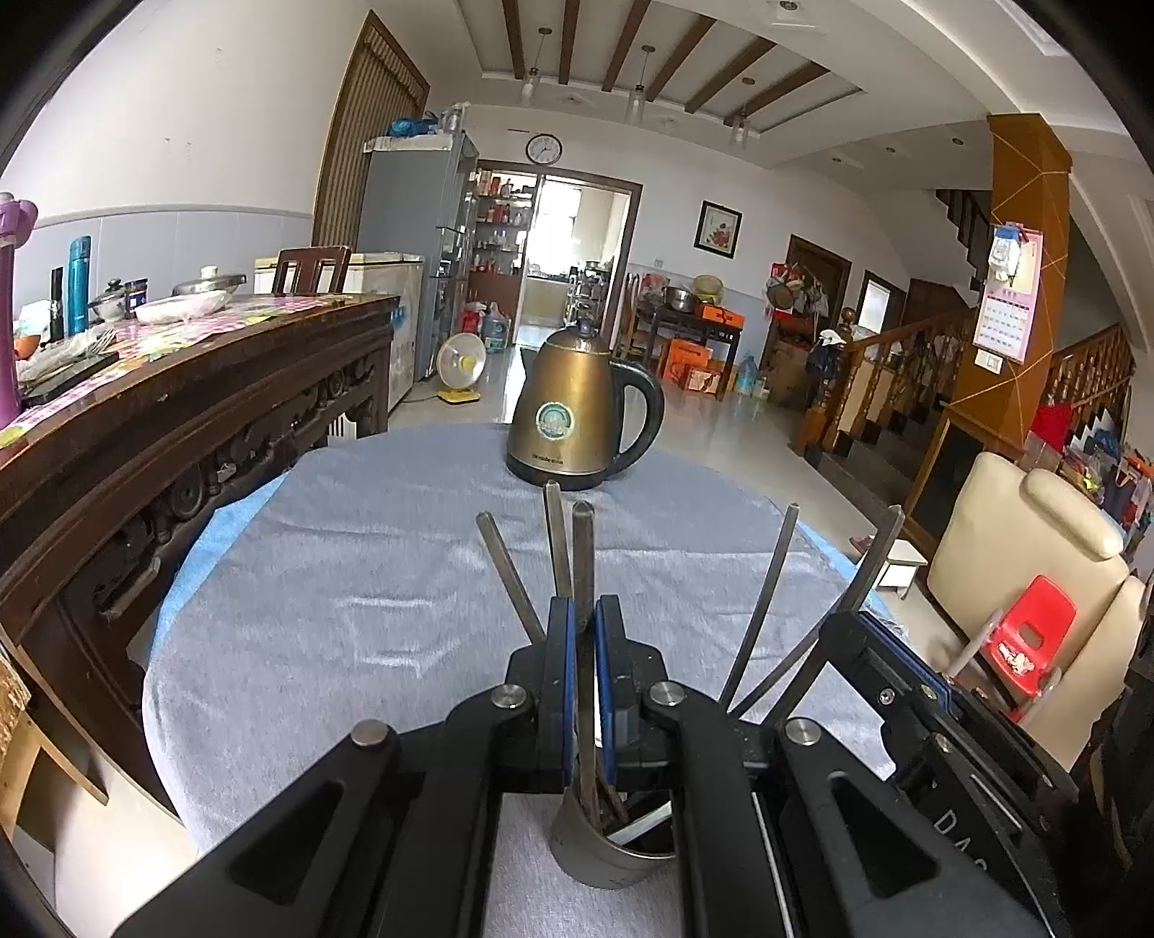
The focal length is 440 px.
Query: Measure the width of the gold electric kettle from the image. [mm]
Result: 202 mm
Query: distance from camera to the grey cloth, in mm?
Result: 370 mm
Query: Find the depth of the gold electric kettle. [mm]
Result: 587 mm
